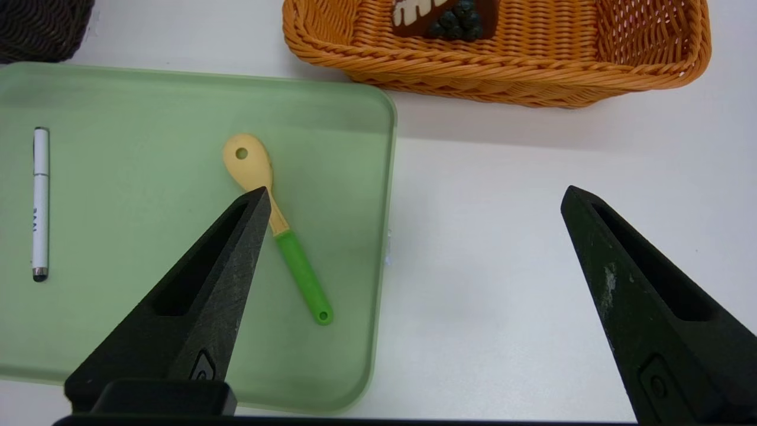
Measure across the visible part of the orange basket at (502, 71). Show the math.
Real span ≈ 28.1 cm
Edges: (294, 54), (711, 54)
Span in the image = 711 − 294 = 417 px
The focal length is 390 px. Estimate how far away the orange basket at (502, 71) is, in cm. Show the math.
Depth = focal length × real span / span in the image = 390 × 28.1 / 417 = 26.3 cm
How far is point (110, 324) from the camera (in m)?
0.30
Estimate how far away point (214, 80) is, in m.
0.35
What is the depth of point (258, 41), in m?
0.38
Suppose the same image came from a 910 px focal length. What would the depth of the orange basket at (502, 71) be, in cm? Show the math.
Depth = focal length × real span / span in the image = 910 × 28.1 / 417 = 61.3 cm
